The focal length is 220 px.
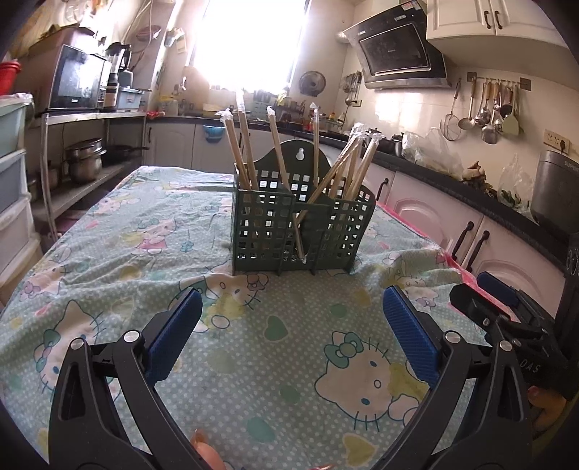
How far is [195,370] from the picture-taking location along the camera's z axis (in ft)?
0.457

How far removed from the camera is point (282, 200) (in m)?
0.241

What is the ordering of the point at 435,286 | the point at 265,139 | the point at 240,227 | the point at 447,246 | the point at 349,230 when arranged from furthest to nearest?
the point at 265,139 > the point at 447,246 > the point at 435,286 > the point at 349,230 > the point at 240,227

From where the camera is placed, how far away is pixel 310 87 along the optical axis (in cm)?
204.4

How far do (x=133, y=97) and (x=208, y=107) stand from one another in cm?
78.8

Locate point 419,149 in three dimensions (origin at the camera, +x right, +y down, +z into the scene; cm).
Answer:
(45.9, -28.5, 64.8)

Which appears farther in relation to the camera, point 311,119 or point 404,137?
point 311,119

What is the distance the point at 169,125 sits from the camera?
1.436 meters

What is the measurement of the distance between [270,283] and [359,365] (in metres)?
0.139

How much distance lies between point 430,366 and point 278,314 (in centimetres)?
17.8

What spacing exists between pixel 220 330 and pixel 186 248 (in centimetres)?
14.6

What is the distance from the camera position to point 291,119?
2.088 m

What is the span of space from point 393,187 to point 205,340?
0.792 meters

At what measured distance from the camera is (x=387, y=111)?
4.824ft

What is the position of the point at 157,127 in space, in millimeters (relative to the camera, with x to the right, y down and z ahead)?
(-1040, -820, 1409)

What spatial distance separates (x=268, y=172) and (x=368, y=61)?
6.055 ft

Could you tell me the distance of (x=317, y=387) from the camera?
151 millimetres

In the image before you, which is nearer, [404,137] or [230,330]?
[230,330]

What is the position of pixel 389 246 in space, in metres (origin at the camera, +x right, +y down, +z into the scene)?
(0.204, 0.032, 0.423)

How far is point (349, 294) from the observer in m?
0.268

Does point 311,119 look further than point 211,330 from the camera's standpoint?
Yes

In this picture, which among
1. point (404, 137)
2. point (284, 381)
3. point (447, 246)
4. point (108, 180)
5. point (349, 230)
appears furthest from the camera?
point (108, 180)

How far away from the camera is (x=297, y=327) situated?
0.207m
